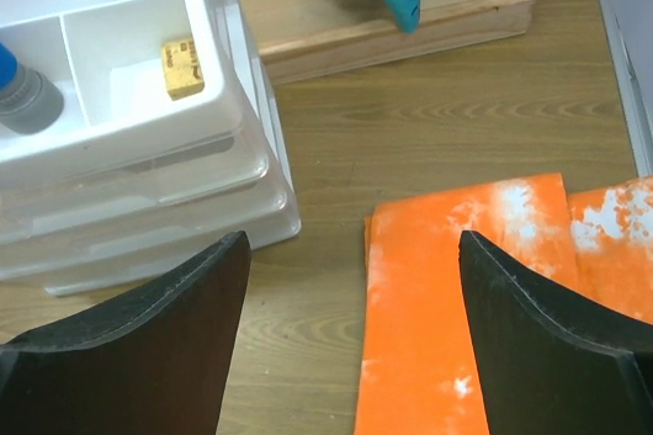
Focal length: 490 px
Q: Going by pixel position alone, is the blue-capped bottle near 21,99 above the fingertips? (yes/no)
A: Yes.
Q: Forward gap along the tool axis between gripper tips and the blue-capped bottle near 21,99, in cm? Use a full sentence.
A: The forward distance from the fingertips along the gripper's axis to the blue-capped bottle near 21,99 is 10.9cm.
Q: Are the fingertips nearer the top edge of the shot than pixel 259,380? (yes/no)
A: Yes.
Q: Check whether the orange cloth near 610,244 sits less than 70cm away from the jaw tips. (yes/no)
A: Yes.
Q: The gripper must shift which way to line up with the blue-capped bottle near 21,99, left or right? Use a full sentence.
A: Measured against the claw, the blue-capped bottle near 21,99 lies left.
